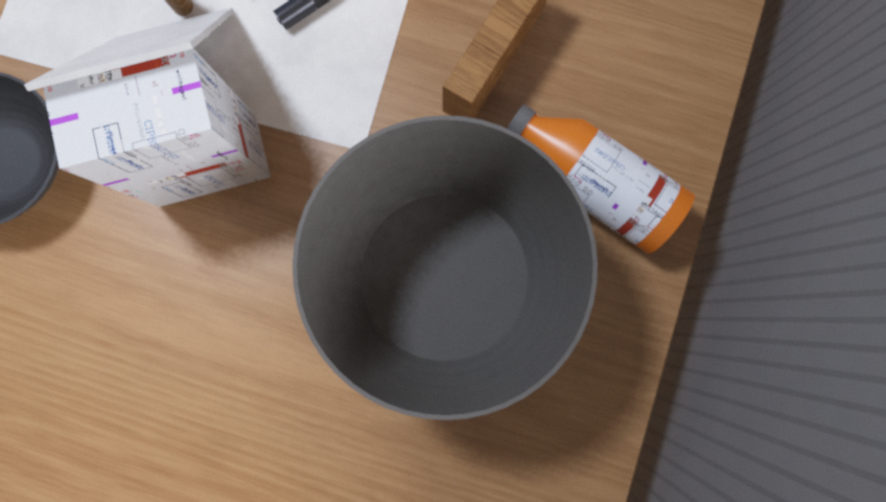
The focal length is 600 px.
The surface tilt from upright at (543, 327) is 14°.
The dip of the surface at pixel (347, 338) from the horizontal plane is 78°.
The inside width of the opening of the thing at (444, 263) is 21.1 centimeters.
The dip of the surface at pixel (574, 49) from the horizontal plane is 0°.
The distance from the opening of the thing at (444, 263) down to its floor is 13.6 centimeters.
